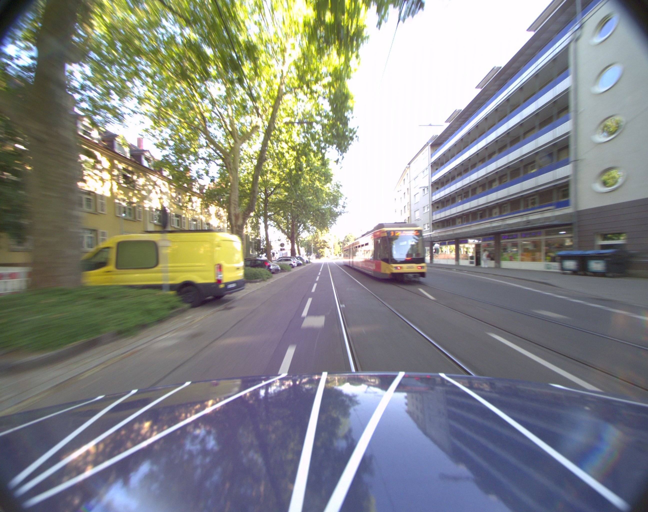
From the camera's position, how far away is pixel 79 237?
17.4 ft

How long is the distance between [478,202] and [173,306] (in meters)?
26.7

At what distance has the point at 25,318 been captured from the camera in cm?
414

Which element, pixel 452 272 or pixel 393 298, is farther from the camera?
pixel 452 272

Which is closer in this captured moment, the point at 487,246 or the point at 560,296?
the point at 560,296

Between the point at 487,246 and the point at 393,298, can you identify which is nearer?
the point at 393,298

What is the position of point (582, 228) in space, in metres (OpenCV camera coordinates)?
(15.38, -1.77, 13.64)

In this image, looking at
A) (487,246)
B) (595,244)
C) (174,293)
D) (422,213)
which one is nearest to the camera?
(174,293)

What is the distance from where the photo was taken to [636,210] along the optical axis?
11278 millimetres

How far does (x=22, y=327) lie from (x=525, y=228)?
77.8 ft

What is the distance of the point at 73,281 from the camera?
17.0ft

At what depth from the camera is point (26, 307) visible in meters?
4.50

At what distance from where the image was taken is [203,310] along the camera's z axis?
25.2 feet

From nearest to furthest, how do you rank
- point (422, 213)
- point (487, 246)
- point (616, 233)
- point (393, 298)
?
1. point (393, 298)
2. point (616, 233)
3. point (487, 246)
4. point (422, 213)

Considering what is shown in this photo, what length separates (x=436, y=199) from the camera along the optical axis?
104 ft

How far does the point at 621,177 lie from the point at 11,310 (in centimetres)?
2315

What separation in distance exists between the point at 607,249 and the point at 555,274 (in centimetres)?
336

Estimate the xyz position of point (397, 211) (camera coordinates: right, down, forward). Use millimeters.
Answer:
(17431, -11371, 54938)

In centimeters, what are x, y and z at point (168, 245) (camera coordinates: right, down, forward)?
(-485, -39, 703)

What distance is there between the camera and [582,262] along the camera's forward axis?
12717 mm

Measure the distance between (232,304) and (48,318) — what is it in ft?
15.7

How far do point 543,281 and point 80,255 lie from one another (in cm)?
1806

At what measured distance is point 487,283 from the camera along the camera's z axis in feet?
39.6
